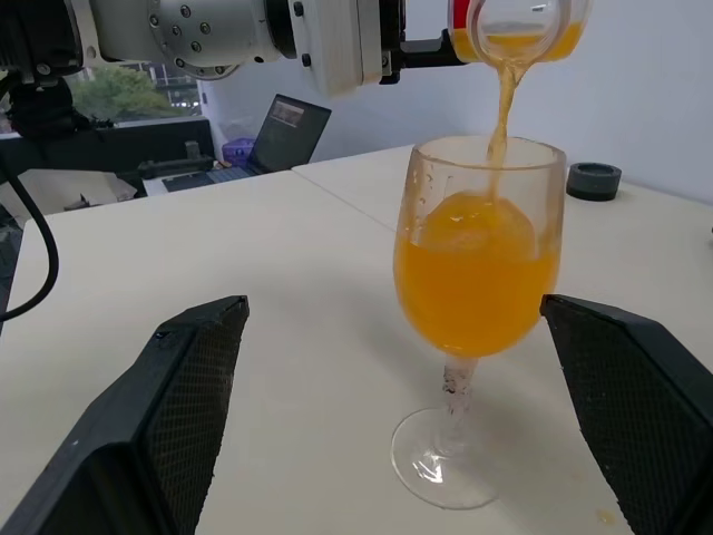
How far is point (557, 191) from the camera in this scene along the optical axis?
165 millimetres

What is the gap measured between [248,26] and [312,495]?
9.62 inches

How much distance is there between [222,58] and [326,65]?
71 millimetres

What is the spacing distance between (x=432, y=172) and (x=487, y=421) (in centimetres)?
17.5

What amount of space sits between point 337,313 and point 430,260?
0.210 metres

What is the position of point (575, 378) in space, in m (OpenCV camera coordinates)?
(0.046, 0.023, 0.090)

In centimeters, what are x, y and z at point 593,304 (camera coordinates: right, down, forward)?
(5.0, 0.8, 9.0)

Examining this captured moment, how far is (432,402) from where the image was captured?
28.4 cm

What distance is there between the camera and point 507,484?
23.3 centimetres

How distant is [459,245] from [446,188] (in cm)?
2.2

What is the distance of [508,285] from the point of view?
163 millimetres

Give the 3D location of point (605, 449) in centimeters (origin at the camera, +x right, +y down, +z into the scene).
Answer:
(4.6, 3.3, 7.8)

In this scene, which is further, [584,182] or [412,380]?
[584,182]

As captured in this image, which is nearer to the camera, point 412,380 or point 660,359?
point 660,359

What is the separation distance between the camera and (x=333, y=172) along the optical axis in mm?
720

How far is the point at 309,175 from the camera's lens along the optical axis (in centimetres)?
71.2

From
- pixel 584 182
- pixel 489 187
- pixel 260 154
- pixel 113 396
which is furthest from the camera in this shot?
pixel 260 154

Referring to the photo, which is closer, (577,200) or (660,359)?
(660,359)

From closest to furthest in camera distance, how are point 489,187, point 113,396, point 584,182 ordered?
point 113,396
point 489,187
point 584,182

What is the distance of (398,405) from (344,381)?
0.135 ft

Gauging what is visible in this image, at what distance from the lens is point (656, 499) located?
0.213 feet

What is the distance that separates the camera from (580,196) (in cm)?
58.7

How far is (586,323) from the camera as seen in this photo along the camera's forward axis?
0.277 ft
